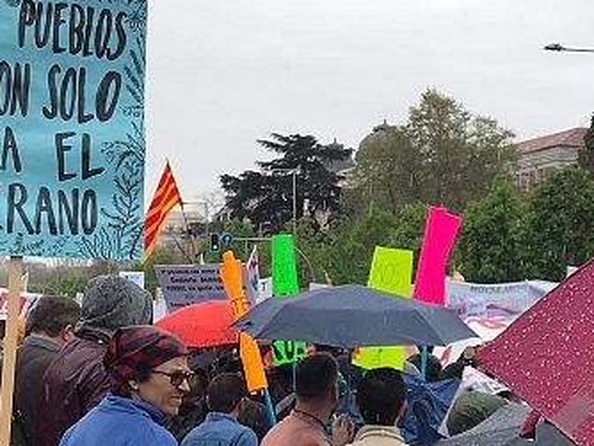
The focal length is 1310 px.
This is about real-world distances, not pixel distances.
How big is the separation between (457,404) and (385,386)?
596 mm

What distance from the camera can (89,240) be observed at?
385cm

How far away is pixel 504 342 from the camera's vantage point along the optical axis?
2230 mm

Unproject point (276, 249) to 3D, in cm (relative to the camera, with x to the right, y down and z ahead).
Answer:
(-16, 21, 1009)

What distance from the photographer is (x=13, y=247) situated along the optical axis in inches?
146

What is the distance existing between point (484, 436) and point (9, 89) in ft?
5.64

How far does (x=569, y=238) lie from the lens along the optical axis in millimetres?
57299

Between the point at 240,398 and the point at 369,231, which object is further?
the point at 369,231

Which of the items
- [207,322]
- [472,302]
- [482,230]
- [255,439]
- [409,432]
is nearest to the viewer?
[255,439]

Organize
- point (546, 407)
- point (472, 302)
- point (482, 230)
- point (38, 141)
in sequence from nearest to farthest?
1. point (546, 407)
2. point (38, 141)
3. point (472, 302)
4. point (482, 230)

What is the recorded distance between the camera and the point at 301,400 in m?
5.56

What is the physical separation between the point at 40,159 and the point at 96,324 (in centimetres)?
205

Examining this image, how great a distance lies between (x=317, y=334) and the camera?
7469 millimetres

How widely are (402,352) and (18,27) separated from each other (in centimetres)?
530

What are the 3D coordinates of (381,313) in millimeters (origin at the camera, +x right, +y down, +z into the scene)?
(503, 541, 7778)

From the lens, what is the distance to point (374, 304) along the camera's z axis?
7885 mm

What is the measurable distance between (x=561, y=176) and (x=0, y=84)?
56490mm

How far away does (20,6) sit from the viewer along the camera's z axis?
3817 mm

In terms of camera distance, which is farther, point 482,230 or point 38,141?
point 482,230

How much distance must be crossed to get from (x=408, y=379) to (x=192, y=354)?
7.32 ft

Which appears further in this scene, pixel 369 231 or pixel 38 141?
pixel 369 231

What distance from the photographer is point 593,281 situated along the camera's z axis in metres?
2.13

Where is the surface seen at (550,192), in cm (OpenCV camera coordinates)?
(1126, -133, 5829)
